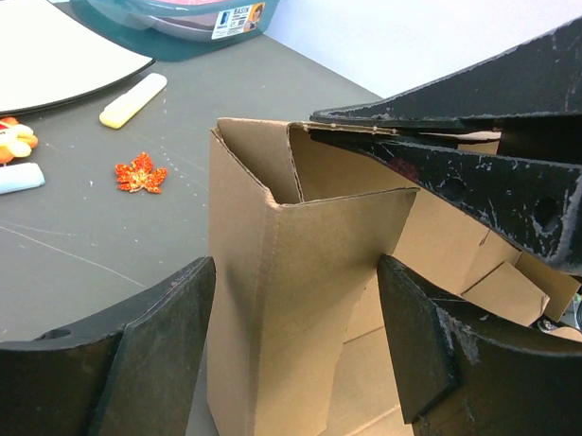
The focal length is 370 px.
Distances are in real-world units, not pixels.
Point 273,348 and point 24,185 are 0.278 m apart.
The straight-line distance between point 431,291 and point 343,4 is 0.668 m.
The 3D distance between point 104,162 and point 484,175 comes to 0.345 m.
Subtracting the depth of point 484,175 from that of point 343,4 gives 0.541 m.
